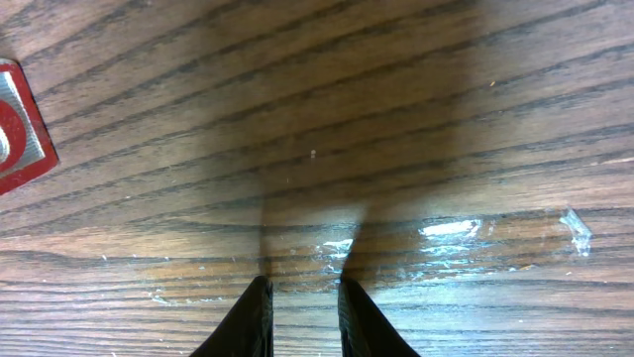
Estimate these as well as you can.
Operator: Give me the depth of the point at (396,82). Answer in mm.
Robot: About 67 mm
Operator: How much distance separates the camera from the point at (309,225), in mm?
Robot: About 88 mm
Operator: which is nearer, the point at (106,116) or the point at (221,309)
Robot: The point at (106,116)
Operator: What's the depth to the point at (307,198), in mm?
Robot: About 84 mm
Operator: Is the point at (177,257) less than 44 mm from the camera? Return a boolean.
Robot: False
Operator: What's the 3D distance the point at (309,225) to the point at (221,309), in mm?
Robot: About 51 mm
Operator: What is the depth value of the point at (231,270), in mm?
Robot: About 101 mm
